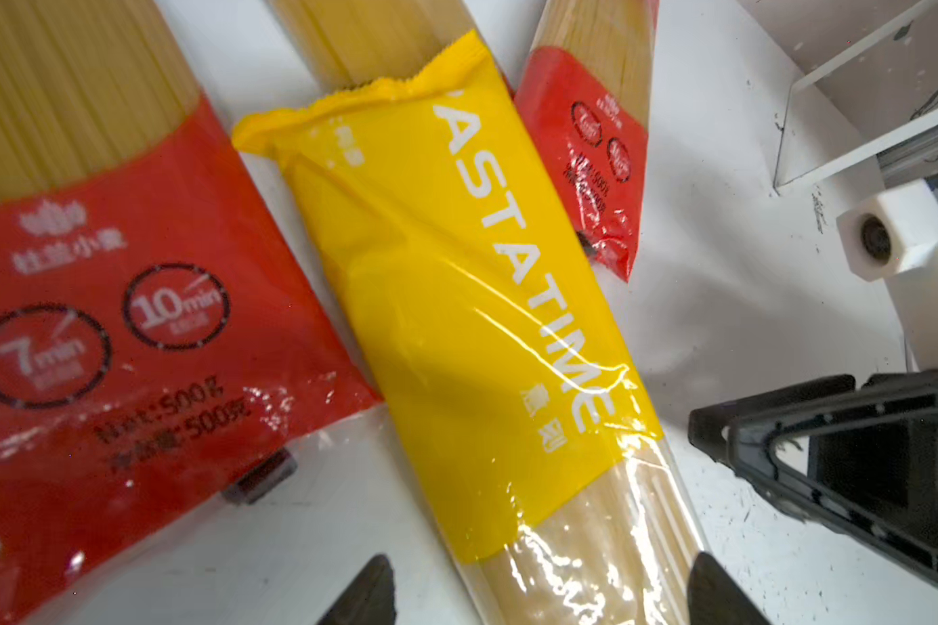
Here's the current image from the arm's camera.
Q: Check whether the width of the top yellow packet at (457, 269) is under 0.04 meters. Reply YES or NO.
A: NO
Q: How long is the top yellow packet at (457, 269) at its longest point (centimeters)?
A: 14.3 centimeters end to end.
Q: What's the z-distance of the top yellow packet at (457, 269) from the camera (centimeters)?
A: I'd say 14.9 centimeters.
